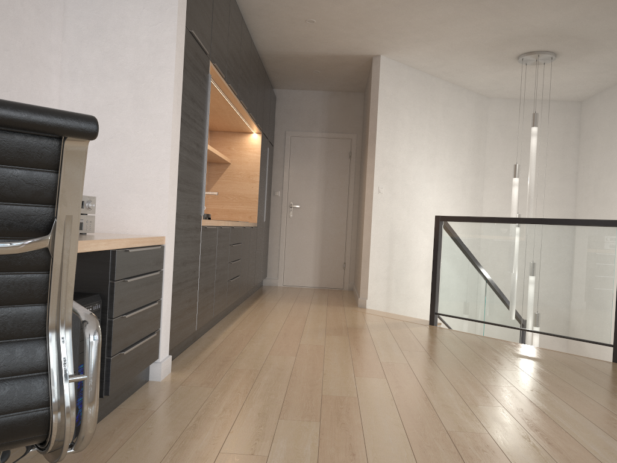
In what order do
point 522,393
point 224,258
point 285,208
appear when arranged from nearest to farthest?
point 522,393 → point 224,258 → point 285,208

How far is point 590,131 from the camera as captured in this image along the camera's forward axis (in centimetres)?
686

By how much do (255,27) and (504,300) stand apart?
132 inches

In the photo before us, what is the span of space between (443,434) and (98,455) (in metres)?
1.35

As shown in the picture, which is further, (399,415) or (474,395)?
(474,395)

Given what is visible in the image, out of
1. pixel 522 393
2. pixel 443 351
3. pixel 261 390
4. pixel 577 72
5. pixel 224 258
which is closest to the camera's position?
pixel 261 390

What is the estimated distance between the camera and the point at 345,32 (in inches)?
200

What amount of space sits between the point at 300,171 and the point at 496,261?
349cm

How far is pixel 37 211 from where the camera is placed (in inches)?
33.3

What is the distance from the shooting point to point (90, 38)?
2777mm

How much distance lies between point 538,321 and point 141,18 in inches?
138

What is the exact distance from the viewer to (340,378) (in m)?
2.98

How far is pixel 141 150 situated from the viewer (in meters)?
2.77

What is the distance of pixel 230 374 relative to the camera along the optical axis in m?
2.96

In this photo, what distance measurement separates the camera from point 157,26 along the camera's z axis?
2761 mm

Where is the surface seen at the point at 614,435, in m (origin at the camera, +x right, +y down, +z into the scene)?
(1.33, 0.89, 2.33)

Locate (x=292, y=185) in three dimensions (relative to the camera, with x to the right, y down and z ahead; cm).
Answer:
(-22, -62, 733)

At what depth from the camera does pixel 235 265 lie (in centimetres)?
485

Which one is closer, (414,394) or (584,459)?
(584,459)

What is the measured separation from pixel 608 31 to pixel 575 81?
5.33ft

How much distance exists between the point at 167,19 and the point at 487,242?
10.1 feet

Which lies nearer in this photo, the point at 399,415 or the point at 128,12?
the point at 399,415

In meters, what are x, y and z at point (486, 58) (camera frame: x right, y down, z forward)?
(1.86, -1.81, 5.60)
